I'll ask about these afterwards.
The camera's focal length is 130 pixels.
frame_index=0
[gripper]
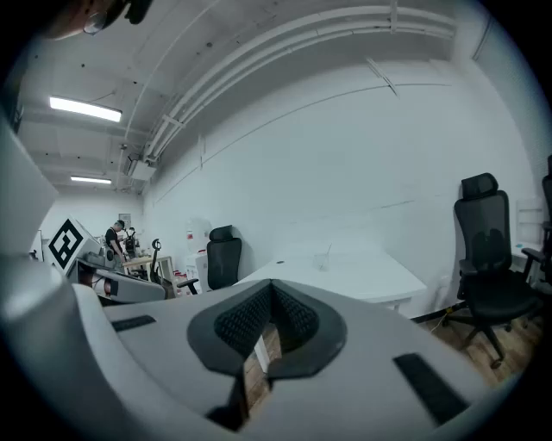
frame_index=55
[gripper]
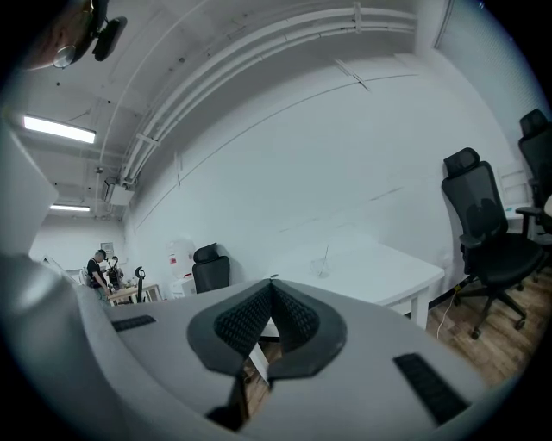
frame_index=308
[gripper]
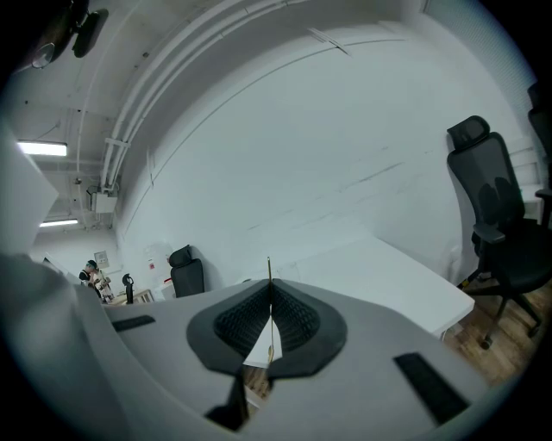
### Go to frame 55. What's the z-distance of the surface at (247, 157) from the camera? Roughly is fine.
1.2 m

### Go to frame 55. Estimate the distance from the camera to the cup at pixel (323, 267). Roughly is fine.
0.6 m

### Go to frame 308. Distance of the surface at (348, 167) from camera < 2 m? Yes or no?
yes

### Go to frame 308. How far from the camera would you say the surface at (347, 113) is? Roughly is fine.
0.6 m

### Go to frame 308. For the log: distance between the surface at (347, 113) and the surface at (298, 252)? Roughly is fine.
0.9 m

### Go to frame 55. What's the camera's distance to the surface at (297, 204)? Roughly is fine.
1.0 m

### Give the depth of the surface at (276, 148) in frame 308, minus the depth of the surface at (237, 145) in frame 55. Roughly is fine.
-0.5 m

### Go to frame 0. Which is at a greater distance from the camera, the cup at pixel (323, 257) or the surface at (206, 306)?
the cup at pixel (323, 257)

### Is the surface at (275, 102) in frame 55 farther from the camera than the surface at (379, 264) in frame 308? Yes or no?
yes

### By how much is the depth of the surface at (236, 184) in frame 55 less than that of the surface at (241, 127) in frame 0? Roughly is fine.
0.2 m

